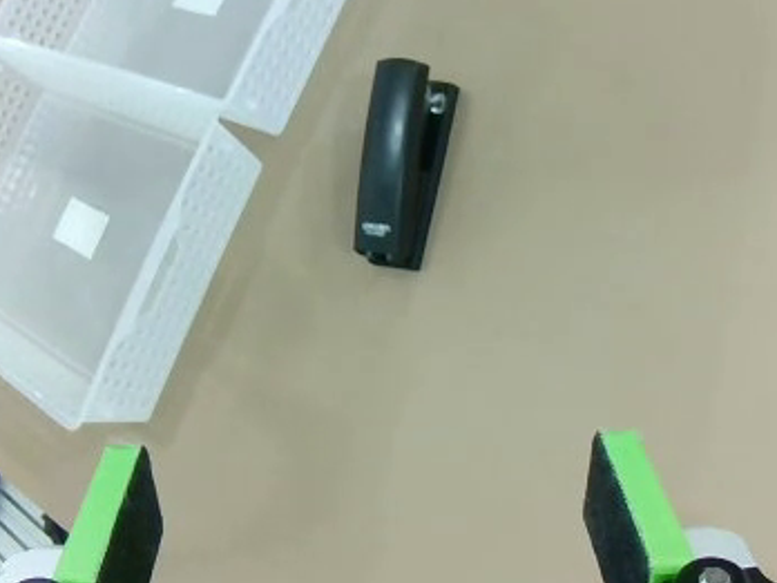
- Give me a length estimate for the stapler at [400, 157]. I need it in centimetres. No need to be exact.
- 11cm
